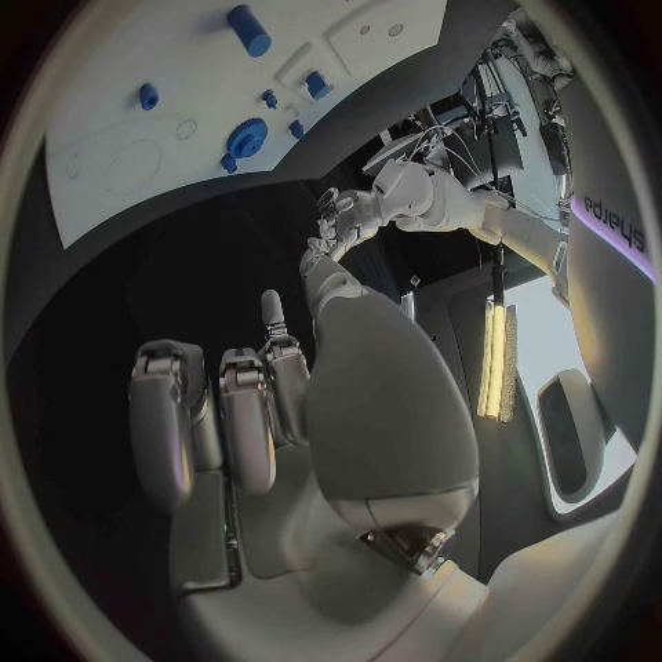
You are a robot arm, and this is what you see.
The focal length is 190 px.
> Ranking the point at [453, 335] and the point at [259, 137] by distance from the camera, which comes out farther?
point at [453, 335]
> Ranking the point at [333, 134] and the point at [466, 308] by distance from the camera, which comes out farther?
point at [466, 308]
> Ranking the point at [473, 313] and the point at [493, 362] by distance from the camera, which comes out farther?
point at [473, 313]
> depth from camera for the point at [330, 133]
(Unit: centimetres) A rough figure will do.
36
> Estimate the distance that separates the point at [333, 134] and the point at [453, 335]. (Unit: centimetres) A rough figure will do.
213
